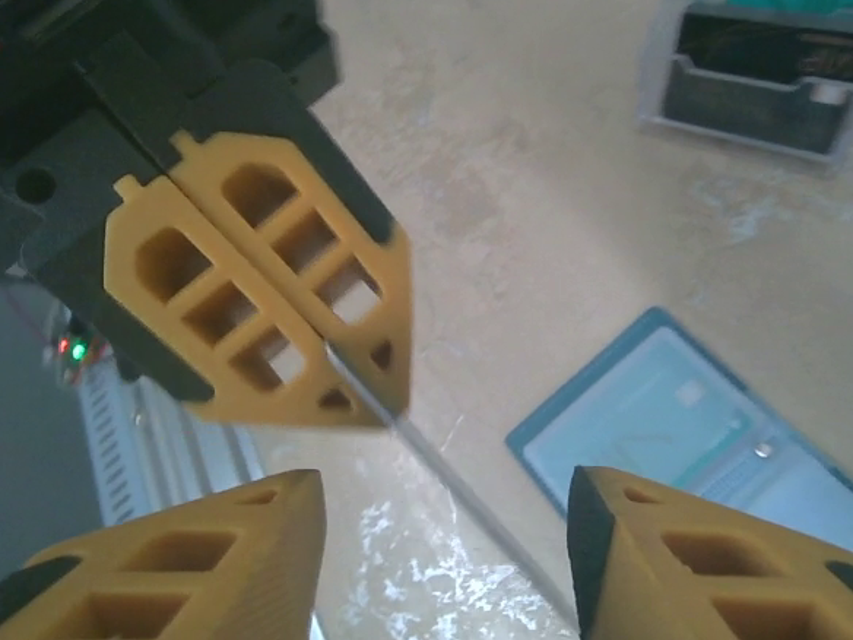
What is the Euclidean distance from the gripper fingertips to the card holder at 713,439? A rough figure will do. -> ~20 cm.
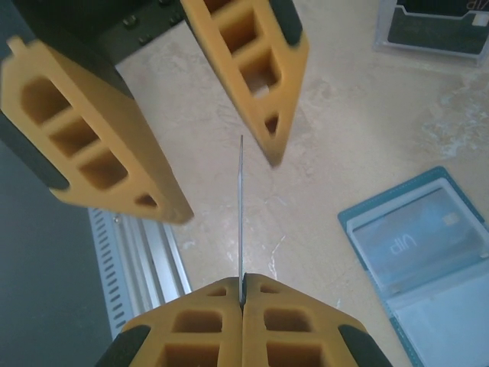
What is the Euclidean distance from the gripper fingertips to the dark insert at 432,31? A rough figure will do. -> ~32 cm.
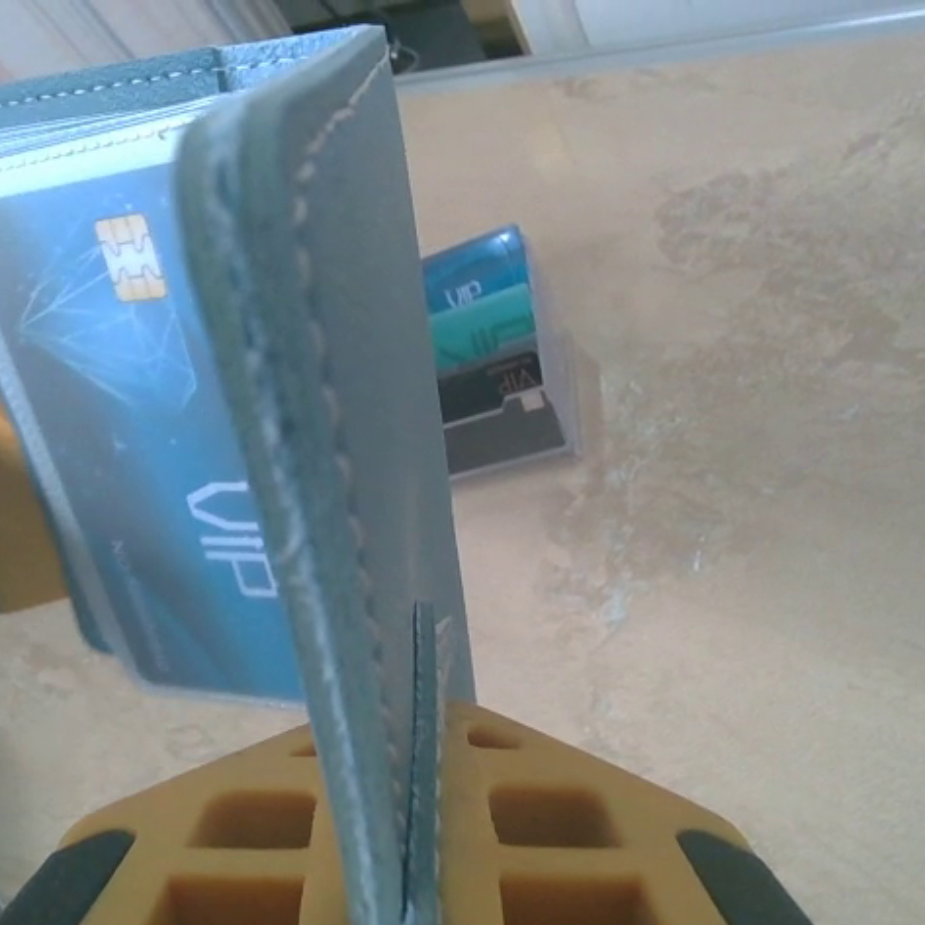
What is the Euclidean distance from the gripper fingertips to the open card holder at 317,352? A rough figure will do. -> ~6 cm.
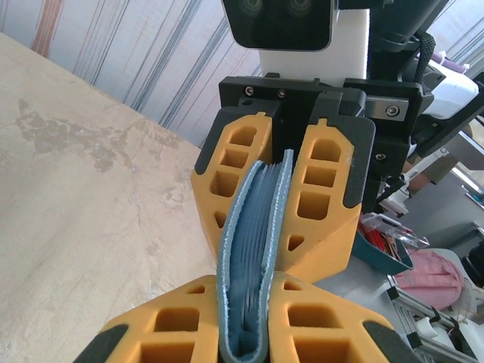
What is the Euclidean distance from the gripper fingertips to the card holder at 255,226? A rough figure will do. -> ~2 cm.
